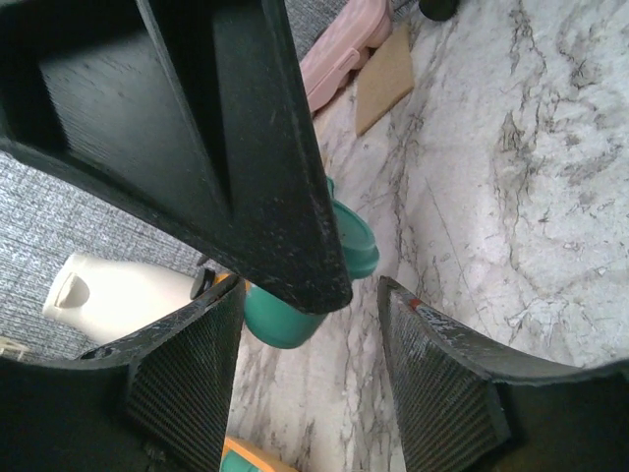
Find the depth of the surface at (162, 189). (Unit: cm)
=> The estimated depth of the surface at (162, 189) from the camera is 9 centimeters.
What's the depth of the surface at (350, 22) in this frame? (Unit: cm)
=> The range from the camera to the surface at (350, 22) is 55 centimeters.
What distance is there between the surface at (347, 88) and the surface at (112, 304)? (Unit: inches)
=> The estimated distance from the surface at (112, 304) to the surface at (347, 88) is 18 inches.
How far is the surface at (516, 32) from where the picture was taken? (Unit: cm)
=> The surface at (516, 32) has a depth from the camera of 33 centimeters.
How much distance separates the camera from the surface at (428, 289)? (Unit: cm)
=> In this image, the depth of the surface at (428, 289) is roughly 29 centimeters.
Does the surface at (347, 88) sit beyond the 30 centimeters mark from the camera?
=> yes
